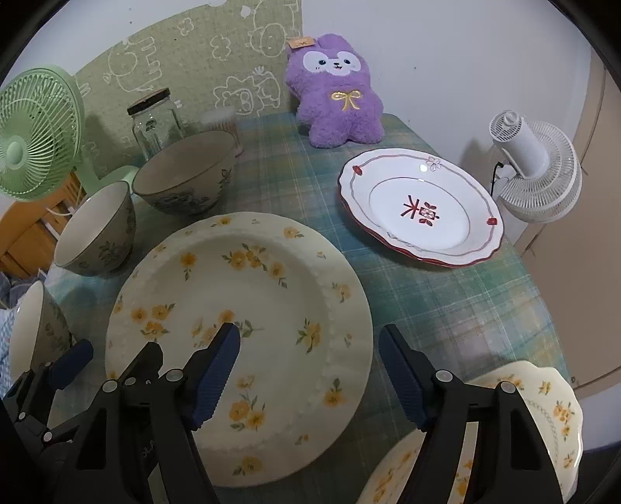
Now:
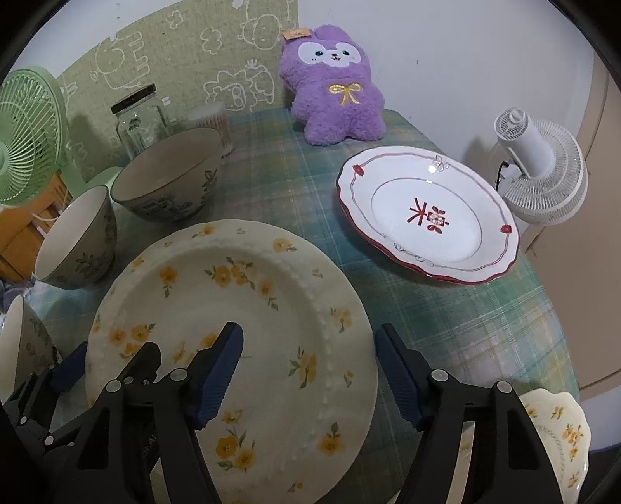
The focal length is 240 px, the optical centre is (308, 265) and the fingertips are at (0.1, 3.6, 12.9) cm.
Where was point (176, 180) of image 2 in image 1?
[197, 176]
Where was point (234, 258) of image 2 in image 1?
[249, 244]
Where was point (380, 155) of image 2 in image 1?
[377, 157]
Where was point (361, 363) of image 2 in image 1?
[359, 327]
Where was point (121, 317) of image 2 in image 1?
[143, 298]
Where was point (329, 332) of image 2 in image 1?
[331, 303]
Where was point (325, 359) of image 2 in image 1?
[328, 325]
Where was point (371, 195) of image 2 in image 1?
[368, 192]
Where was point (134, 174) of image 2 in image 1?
[154, 171]
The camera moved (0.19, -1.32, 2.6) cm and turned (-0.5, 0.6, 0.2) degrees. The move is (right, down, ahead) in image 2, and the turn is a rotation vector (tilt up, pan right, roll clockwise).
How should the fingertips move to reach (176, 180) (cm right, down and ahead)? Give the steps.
Same point in image 1: (197, 176)
Lens distortion: too large to triangulate
Depth ≈ 15.7 cm
Right of the camera ≈ -10.3 cm
Down from the camera ≈ -6.7 cm
From the fingertips = (right, down, depth) - fingertips = (-10.3, -6.7, 15.7) - (0.1, 3.6, 12.9) = (-10.4, -10.3, 2.8) cm
Would the fingertips close on that exact spot? no
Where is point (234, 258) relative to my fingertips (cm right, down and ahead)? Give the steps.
Same point in image 1: (249, 244)
Lens distortion: small
Without the rotation = (249, 244) rotated by (0.5, -0.6, -0.2) degrees = (246, 242)
Disparity in y = 242 - 258 = -16 px
Pixels from centre = 242 - 265 = -23 px
Depth = (focal length * move down - pixels from centre * move ahead) / disparity = (240 * (-1.32) - (-23) * 2.6) / (-16) = (-316.8 - (-59.8)) / (-16) = -257 / (-16) = 16.1 cm
Right of the camera = (x - centre x) * depth / focal length = (234 - 308) * 16.1 / 240 = -5.0 cm
Down from the camera = (y - centre y) * depth / focal length = (258 - 265) * 16.1 / 240 = -0.5 cm
From the fingertips = (right, down, depth) - fingertips = (-5.0, -0.5, 16.1) - (0.1, 3.6, 12.9) = (-5.1, -4.1, 3.2) cm
Would the fingertips close on that exact spot? no
